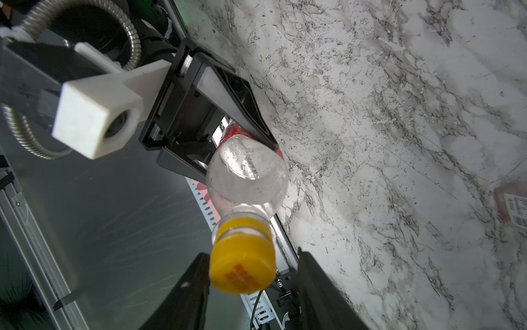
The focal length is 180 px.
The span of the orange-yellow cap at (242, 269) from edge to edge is 1.1 inches.
